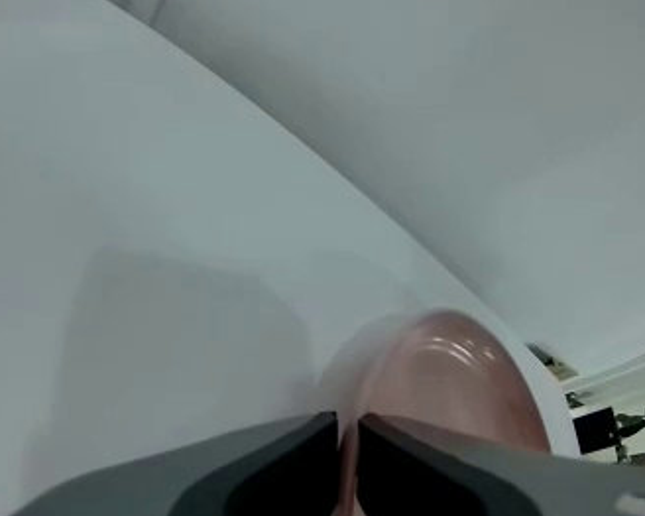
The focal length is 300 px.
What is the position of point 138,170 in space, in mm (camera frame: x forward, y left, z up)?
(133, 91, 43)

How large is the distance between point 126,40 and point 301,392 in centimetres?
25.0

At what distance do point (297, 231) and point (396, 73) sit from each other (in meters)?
0.189

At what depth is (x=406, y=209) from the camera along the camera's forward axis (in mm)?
371

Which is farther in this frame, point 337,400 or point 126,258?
point 337,400

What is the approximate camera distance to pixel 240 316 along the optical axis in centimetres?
14.5

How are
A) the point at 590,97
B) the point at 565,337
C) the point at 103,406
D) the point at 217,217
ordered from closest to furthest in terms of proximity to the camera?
the point at 103,406, the point at 217,217, the point at 590,97, the point at 565,337

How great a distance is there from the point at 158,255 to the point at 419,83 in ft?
0.889

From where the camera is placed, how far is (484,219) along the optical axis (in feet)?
1.223

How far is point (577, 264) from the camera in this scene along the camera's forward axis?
415 millimetres

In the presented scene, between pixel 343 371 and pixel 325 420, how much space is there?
8.4cm

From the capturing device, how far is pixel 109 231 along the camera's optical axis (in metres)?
0.113

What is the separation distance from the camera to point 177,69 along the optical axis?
181 mm

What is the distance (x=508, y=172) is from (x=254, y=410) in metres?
0.367

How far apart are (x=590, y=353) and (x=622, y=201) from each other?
2.303 ft

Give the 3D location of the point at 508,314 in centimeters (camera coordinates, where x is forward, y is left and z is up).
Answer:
(53.1, -37.9, -11.3)

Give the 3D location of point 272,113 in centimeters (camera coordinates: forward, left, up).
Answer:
(28.8, 5.3, 14.7)

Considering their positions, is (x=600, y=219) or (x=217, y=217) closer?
(x=217, y=217)

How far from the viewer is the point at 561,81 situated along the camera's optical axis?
22.6 cm

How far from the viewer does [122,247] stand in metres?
0.115

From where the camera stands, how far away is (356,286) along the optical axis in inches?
8.59

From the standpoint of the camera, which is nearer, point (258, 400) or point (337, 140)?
point (258, 400)

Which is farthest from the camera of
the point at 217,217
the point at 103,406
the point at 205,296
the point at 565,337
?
the point at 565,337
